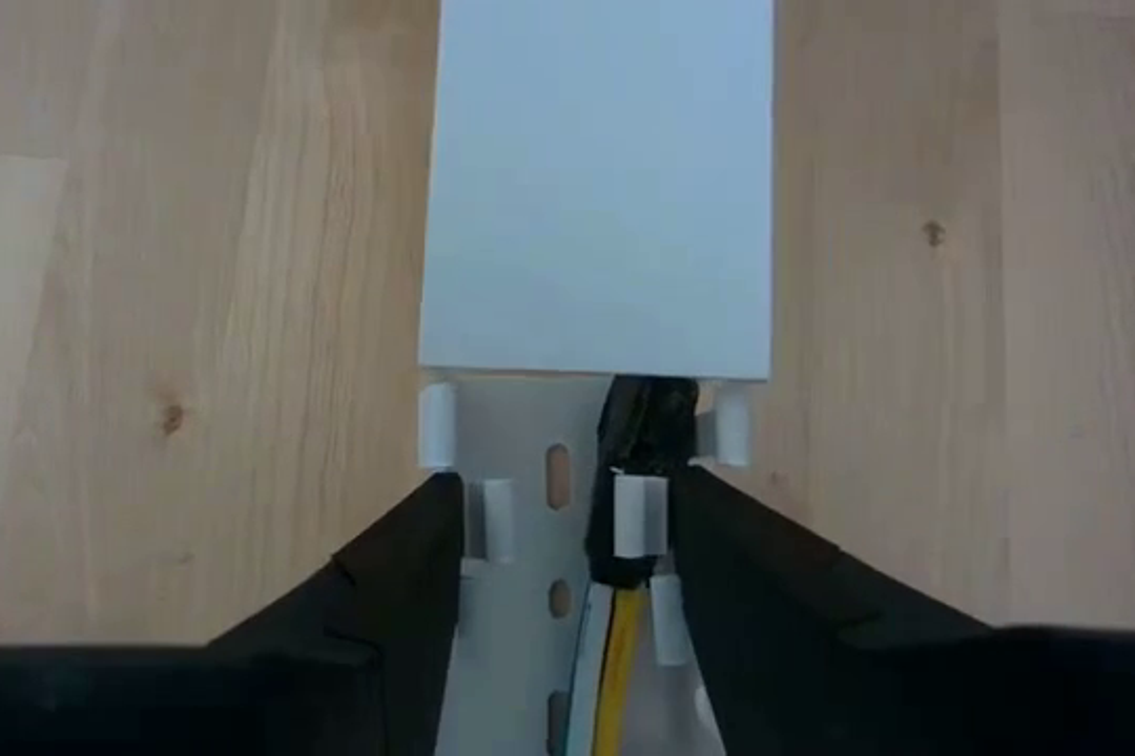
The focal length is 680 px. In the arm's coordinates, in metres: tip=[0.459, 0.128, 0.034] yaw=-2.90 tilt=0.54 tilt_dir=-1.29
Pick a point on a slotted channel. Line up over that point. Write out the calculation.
Slotted channel: pixel (553, 473)
Where the gripper would land: (559, 502)
Offset right in the picture ~ -0.001 m
Offset up in the picture ~ 0.005 m
Picture right, in the arm's axes = (cos(yaw), sin(yaw)) = (cos(-2.90), sin(-2.90)) = (-0.971, -0.239)
Picture up, in the arm's axes = (-sin(yaw), cos(yaw)) = (0.239, -0.971)
Move = offset right * picture right + offset up * picture up = -0.001 * (-0.971, -0.239) + 0.005 * (0.239, -0.971) = (0.002, -0.005) m
New position = tip + move = (0.459, 0.128) + (0.002, -0.005) = (0.461, 0.123) m
Length of the move = sqrt(0.002**2 + (-0.005)**2) = 0.005 m
Lined up before the move (within 0.02 m)? 0.005 < 0.02, so yes
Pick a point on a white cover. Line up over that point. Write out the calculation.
White cover: pixel (597, 190)
Where the gripper would land: (559, 502)
Offset right in the picture ~ 0.006 m
Offset up in the picture ~ 0.044 m
Picture right, in the arm's axes = (cos(yaw), sin(yaw)) = (cos(-2.90), sin(-2.90)) = (-0.971, -0.239)
Picture up, in the arm's axes = (-sin(yaw), cos(yaw)) = (0.239, -0.971)
Move = offset right * picture right + offset up * picture up = 0.006 * (-0.971, -0.239) + 0.044 * (0.239, -0.971) = (0.005, -0.044) m
New position = tip + move = (0.459, 0.128) + (0.005, -0.044) = (0.464, 0.084) m
Length of the move = sqrt(0.005**2 + (-0.044)**2) = 0.044 m
Lined up before the move (within 0.02 m)? 0.044 >= 0.02, so no
